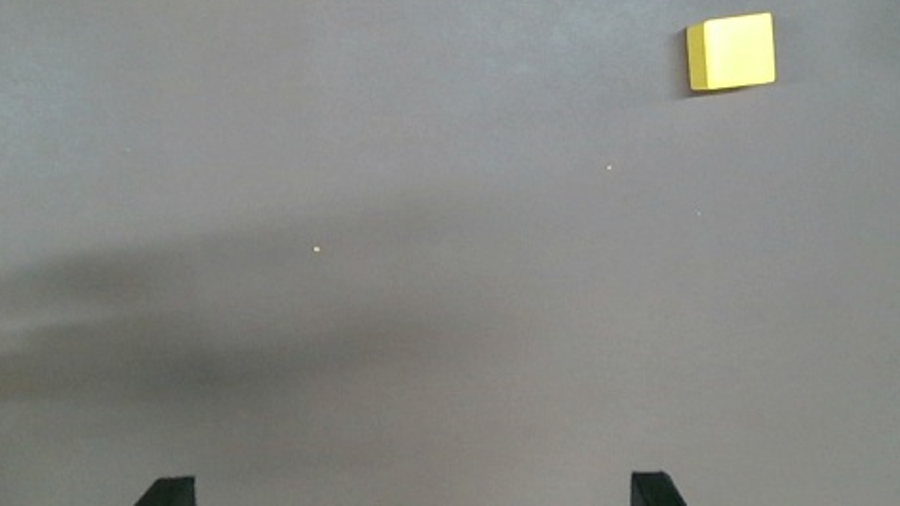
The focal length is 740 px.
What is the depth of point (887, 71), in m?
0.57
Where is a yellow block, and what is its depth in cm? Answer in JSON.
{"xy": [731, 50], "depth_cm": 52.9}
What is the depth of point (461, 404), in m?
0.63
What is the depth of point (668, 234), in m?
0.60
